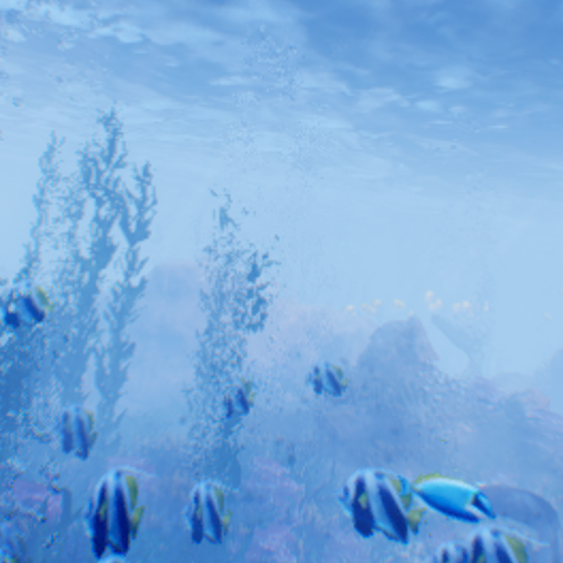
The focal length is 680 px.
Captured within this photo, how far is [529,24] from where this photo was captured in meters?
16.5

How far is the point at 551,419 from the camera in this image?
62.5 ft

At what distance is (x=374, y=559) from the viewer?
16.0 metres

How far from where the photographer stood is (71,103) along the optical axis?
35.9 m

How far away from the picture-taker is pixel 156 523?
44.7 feet

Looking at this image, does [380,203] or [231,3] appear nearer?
[231,3]

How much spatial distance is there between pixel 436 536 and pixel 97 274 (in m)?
9.58

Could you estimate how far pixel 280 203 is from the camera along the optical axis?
77.1 metres

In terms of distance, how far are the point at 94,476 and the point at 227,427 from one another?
12.5ft

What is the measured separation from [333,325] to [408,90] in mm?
11351

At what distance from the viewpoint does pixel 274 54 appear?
2212cm

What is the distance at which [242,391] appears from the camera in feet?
29.5

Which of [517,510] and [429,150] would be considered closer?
[517,510]

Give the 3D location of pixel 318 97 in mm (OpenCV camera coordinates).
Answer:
(1547, -7645, 26977)

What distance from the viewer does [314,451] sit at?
19291 millimetres

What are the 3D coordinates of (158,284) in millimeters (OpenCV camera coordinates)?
(-5034, -111, 28823)

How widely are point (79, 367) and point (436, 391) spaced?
11414 millimetres

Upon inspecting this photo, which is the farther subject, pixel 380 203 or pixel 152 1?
pixel 380 203

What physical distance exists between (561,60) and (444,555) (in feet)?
54.6

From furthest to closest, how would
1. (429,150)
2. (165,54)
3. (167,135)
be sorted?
(167,135) → (429,150) → (165,54)

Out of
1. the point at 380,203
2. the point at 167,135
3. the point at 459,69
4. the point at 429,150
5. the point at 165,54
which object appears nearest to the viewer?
the point at 459,69

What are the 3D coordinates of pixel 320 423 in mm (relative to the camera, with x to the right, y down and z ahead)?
(1138, 3755, 20253)

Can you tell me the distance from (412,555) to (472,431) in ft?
15.2
